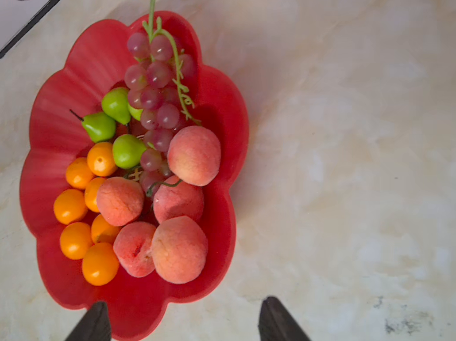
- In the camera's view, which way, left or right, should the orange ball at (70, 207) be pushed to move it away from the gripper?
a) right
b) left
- b) left
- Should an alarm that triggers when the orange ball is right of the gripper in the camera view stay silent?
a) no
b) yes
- b) yes
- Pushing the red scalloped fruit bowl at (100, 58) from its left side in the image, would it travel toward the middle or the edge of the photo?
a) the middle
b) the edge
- a) the middle
